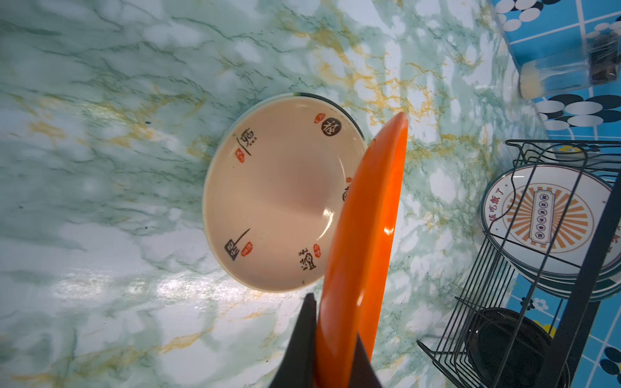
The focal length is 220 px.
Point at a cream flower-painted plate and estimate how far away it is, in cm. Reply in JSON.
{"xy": [289, 152], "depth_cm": 18.8}
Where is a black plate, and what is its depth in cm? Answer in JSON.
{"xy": [495, 322], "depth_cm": 45.5}
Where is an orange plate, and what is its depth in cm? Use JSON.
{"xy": [359, 257], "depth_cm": 6.4}
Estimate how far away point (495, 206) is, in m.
0.412
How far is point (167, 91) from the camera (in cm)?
14.0
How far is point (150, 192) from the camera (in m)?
0.145
